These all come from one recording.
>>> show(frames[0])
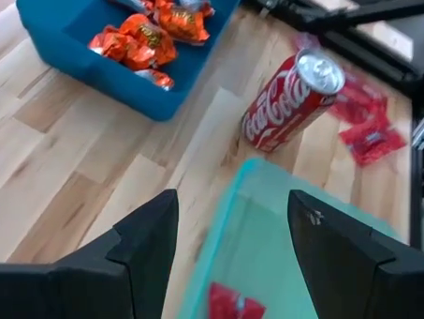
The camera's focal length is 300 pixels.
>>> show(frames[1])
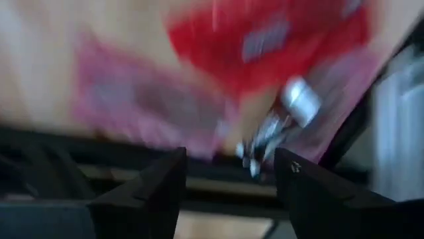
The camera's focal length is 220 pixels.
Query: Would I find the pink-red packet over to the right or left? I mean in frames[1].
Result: left
